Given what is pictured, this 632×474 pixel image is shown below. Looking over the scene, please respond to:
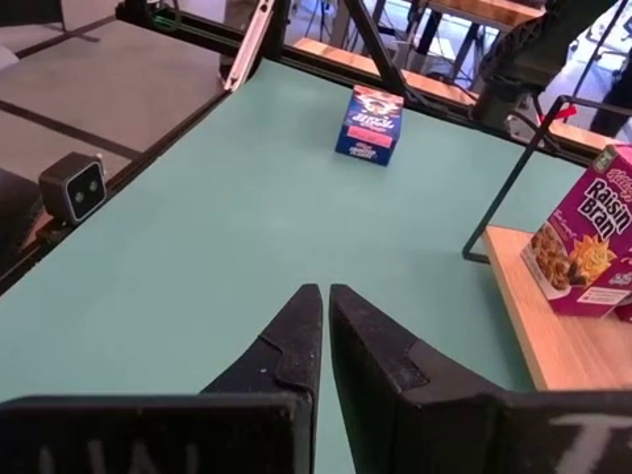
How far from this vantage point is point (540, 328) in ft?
1.125

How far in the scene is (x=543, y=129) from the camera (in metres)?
0.362

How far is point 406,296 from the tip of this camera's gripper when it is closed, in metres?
0.301

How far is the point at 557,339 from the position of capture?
339mm

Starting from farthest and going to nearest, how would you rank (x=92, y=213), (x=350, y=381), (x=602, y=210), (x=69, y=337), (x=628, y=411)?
(x=92, y=213) > (x=602, y=210) > (x=69, y=337) > (x=350, y=381) > (x=628, y=411)

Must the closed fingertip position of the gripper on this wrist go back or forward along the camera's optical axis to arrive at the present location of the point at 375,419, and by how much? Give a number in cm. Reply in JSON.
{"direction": "back", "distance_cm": 4.2}

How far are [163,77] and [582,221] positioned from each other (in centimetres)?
251.9

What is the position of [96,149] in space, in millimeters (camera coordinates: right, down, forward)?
(-960, -383, 1823)

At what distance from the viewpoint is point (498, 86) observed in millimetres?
630

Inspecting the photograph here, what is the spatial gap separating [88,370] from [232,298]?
0.117 metres

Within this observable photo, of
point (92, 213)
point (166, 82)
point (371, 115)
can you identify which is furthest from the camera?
point (166, 82)

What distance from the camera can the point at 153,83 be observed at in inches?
92.42

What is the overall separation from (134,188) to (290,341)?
393 millimetres

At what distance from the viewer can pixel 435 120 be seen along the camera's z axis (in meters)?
0.672

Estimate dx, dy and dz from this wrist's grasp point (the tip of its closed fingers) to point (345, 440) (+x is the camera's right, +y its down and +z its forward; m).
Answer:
(0.015, 0.119, 0.180)

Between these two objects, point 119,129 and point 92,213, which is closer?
point 92,213

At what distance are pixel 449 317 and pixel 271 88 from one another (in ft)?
1.413

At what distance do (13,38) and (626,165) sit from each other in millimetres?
3097

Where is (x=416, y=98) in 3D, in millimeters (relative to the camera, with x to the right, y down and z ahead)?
(155, -216, 673)

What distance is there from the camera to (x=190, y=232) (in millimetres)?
395

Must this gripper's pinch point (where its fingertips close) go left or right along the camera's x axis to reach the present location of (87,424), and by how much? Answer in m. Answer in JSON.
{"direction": "left", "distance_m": 0.024}

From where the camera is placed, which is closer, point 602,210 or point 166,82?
point 602,210

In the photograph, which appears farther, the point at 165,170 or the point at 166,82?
the point at 166,82

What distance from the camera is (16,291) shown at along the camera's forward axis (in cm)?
31.1

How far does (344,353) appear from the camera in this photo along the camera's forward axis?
0.279 ft

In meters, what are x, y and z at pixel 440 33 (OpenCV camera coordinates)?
(0.864, -1.419, 3.017)

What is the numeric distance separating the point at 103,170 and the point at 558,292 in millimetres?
405
